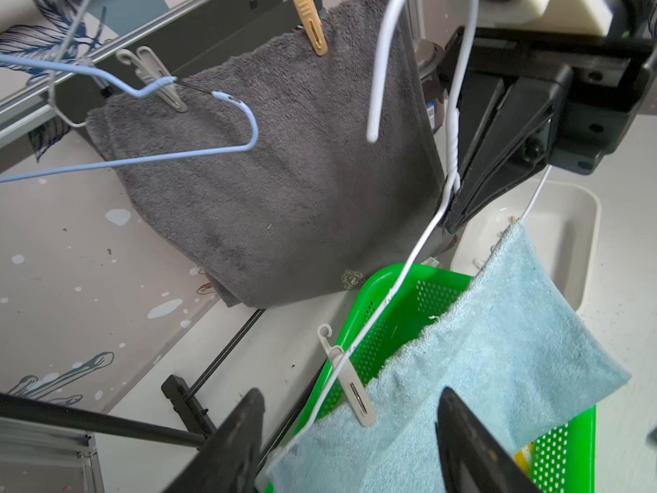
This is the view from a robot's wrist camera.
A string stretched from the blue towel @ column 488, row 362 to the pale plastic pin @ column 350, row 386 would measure 14.0 cm.
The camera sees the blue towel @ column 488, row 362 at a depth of 24.6 cm.
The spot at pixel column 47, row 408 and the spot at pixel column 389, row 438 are 32.0 cm apart.
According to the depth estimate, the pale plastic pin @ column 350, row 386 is 19.8 cm from the camera.
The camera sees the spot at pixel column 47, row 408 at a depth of 28.5 cm.
